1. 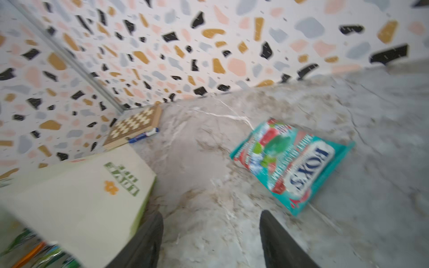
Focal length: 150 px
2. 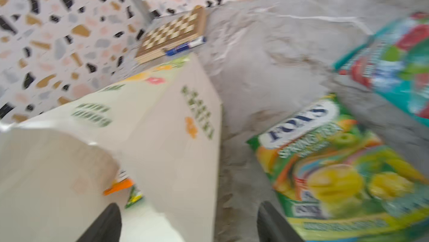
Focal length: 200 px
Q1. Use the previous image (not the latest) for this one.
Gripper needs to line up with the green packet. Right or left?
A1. Right.

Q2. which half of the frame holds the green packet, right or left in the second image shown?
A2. Right.

